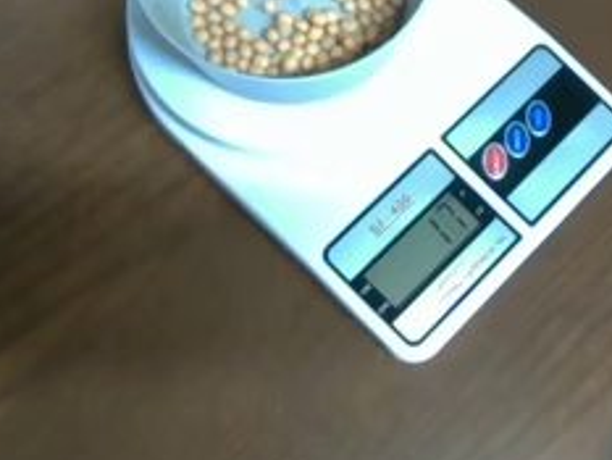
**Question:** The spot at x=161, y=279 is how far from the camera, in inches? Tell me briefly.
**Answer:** Looking through the camera, the spot at x=161, y=279 is about 15 inches away.

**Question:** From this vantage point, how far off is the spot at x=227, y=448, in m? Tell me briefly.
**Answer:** The camera sees the spot at x=227, y=448 at a depth of 0.36 meters.

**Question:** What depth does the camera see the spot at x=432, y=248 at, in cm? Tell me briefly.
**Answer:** In this image, the depth of the spot at x=432, y=248 is roughly 36 centimeters.

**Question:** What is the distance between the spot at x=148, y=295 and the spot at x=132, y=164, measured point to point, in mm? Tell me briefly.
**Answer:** distance from the spot at x=148, y=295 to the spot at x=132, y=164 is roughly 62 millimeters

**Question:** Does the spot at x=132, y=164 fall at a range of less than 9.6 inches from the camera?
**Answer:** no

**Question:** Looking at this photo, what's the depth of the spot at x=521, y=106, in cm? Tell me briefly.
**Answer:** The estimated depth of the spot at x=521, y=106 from the camera is 37 centimeters.

